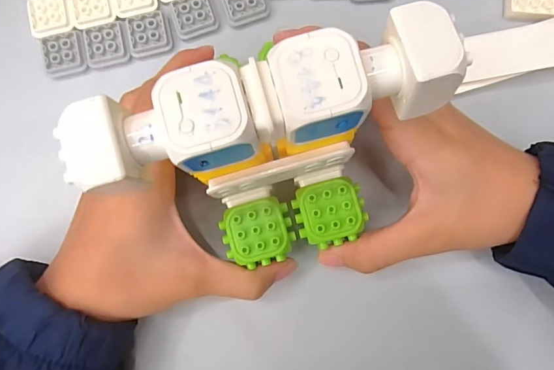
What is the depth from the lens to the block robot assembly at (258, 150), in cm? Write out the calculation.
Edge pixels: (63, 176), (468, 59)
Physical size parallel to the image plane ≈ 17.9 cm
Size in pixels = √((468 - 63)² + (176 - 59)²) = 422 px
Focal length ≈ 400 px
Depth = focal length · physical size / size in pixels = 400 · 17.9 / 422 = 17.0 cm
